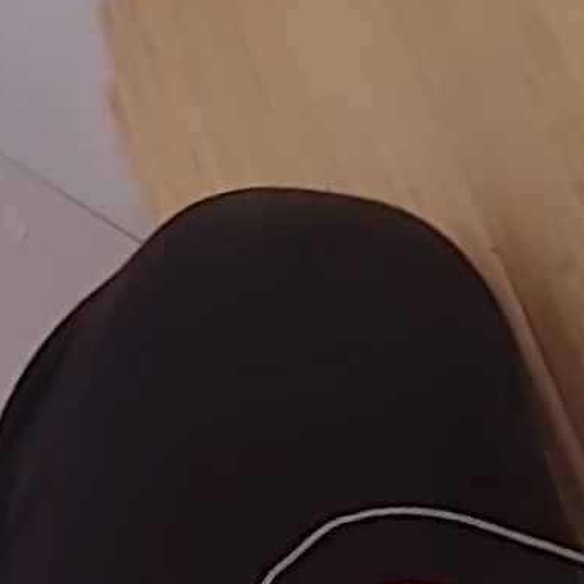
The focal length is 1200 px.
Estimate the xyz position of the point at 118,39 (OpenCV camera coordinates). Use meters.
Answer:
(-0.095, -0.139, 0.654)

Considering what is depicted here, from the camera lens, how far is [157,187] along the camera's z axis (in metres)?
0.660

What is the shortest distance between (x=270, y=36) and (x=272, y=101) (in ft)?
0.085

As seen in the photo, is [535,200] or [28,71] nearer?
[535,200]

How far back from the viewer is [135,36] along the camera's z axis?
0.617m

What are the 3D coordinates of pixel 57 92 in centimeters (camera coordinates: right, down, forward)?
(-14.2, -12.1, 71.9)

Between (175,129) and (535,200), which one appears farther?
(175,129)

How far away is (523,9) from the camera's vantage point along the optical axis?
275mm

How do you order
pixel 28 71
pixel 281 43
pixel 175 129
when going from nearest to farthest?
1. pixel 281 43
2. pixel 175 129
3. pixel 28 71

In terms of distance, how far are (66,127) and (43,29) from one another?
0.067 metres

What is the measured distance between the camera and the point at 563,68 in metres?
0.264

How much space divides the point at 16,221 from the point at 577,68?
0.499 metres

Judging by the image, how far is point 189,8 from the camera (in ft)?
1.742

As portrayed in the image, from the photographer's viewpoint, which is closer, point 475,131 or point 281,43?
point 475,131

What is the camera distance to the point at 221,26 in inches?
19.33

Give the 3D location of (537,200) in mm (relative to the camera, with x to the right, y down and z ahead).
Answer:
(59, -22, 291)

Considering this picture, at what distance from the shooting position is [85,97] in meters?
0.717

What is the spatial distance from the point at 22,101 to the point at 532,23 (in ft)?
1.643

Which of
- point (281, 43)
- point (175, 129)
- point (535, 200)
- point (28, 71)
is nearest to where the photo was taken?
point (535, 200)

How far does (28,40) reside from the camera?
2.395 feet

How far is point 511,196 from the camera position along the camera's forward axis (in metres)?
0.303

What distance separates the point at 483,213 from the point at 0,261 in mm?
443
